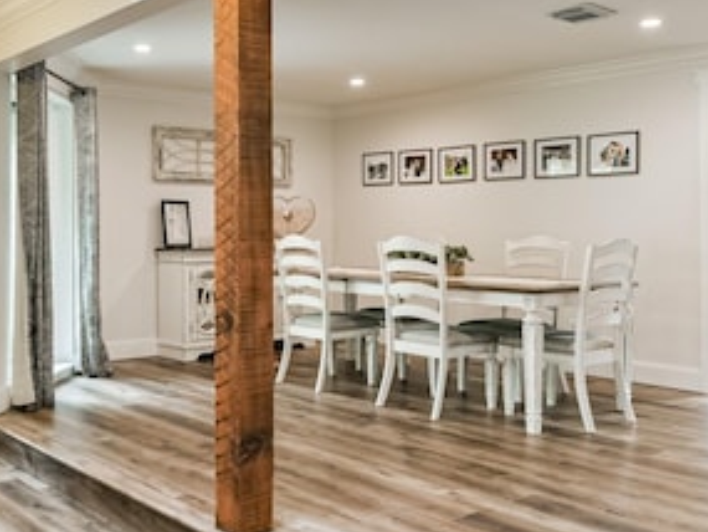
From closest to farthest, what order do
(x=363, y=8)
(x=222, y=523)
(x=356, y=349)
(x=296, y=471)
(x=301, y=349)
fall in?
(x=222, y=523) < (x=296, y=471) < (x=363, y=8) < (x=356, y=349) < (x=301, y=349)

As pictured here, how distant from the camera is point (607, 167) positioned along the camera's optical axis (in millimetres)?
6026

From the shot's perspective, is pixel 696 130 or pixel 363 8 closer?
pixel 363 8

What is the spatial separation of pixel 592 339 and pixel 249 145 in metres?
2.58

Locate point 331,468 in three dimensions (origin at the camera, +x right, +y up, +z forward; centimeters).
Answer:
(-11, -88, 368)

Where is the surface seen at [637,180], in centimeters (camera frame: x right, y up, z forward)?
(188, 59, 589)

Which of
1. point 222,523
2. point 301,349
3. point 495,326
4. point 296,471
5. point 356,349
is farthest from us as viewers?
point 301,349

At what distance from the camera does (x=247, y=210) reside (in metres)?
2.75

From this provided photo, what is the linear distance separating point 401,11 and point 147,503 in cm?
279

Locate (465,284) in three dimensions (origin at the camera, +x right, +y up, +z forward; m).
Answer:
(0.59, -0.10, 4.67)

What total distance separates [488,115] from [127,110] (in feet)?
9.38

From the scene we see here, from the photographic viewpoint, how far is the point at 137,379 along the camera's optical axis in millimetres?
5630

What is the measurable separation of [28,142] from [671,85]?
4.10 metres

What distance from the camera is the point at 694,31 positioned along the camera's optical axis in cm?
507

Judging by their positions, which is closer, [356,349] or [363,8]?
[363,8]

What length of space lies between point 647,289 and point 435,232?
6.02ft

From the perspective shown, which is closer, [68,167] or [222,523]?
[222,523]

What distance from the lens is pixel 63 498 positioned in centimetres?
362

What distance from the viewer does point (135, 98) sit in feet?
21.2

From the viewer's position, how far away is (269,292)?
286cm

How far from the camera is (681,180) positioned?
18.6 feet

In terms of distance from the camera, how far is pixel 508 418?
15.6 ft

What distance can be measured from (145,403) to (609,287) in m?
2.68
